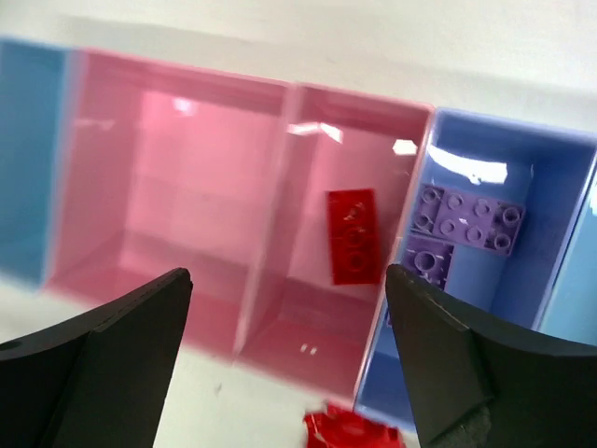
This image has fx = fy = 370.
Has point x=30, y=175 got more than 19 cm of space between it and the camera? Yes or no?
Yes

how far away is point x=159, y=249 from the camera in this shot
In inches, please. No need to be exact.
It's 12 in away.

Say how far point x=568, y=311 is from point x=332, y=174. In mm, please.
Somewhere around 178 mm.

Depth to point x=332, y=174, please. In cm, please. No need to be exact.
Estimated at 27 cm.

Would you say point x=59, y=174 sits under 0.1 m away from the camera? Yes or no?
No

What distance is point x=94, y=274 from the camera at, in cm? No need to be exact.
Point x=94, y=274 sits about 29 cm away.

